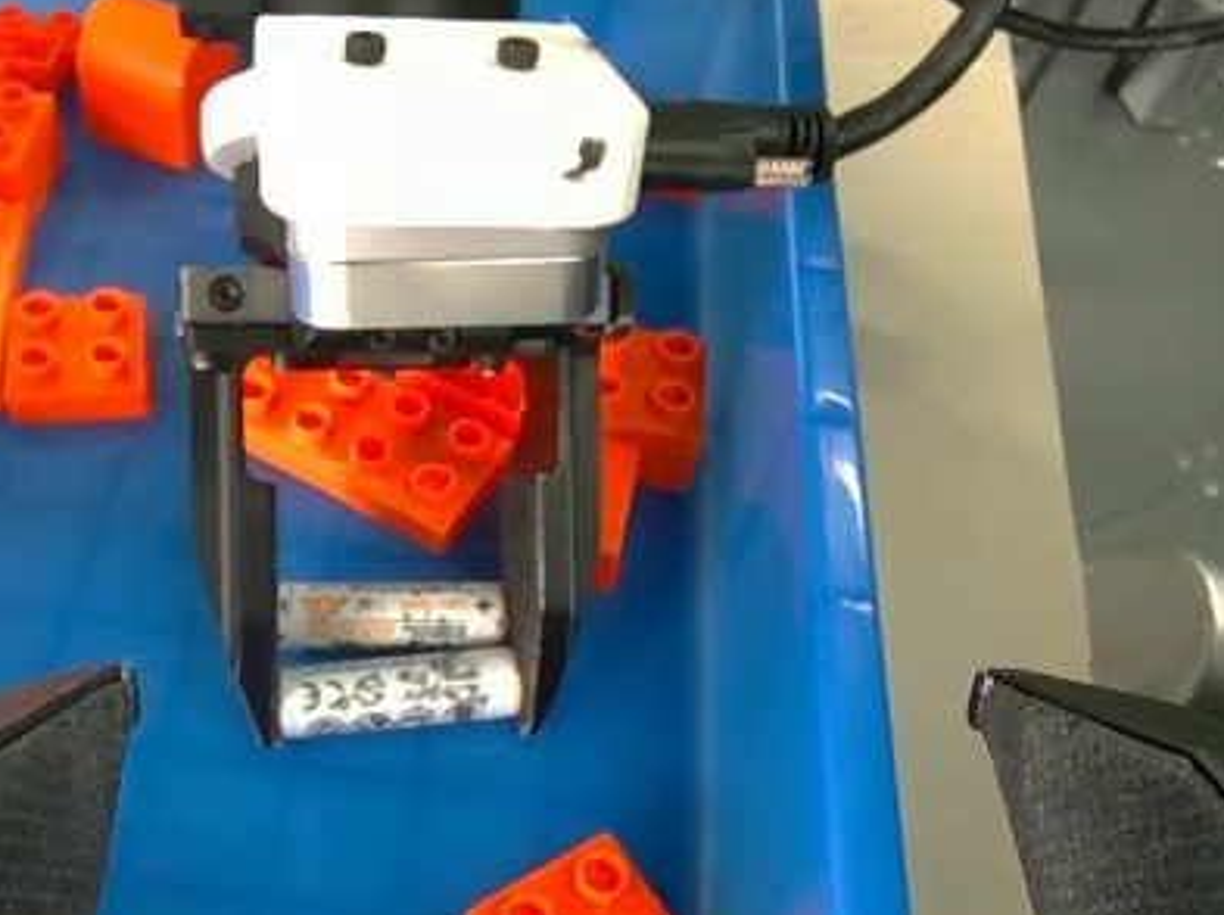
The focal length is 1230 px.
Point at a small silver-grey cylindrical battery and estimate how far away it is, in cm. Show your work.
Location: (372, 695)
Edge pixels: (282, 703), (520, 681)
Size in pixels = sqrt((520 - 282)^2 + (703 - 681)^2) = 239 px
Physical size: about 4.4 cm
Distance from the camera = focal length * physical size / size in pixels = 1230 * 4.4 / 239 = 22.6 cm
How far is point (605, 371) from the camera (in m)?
0.257
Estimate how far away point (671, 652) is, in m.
0.242
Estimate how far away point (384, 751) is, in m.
0.228
